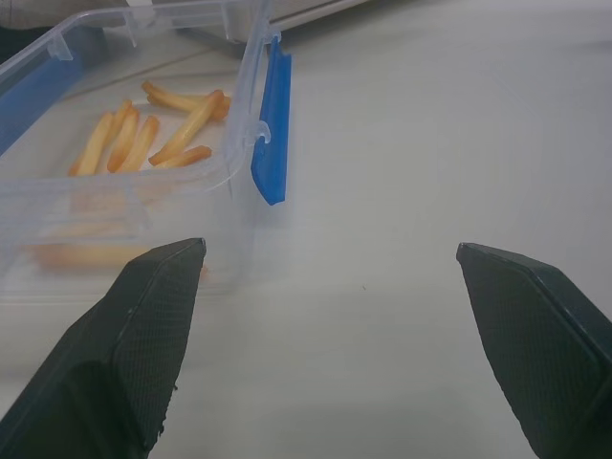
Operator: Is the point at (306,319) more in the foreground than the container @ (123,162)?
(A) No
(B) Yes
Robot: (B) Yes
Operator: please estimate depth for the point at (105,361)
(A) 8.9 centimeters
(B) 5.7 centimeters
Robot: (B) 5.7 centimeters
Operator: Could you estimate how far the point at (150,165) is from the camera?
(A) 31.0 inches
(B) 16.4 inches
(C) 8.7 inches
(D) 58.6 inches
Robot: (C) 8.7 inches
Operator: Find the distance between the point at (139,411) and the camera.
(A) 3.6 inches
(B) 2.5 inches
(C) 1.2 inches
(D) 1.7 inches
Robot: (B) 2.5 inches
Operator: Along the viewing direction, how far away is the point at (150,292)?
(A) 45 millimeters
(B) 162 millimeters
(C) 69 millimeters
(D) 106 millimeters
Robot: (C) 69 millimeters
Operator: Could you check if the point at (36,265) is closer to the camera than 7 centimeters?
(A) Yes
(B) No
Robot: (B) No
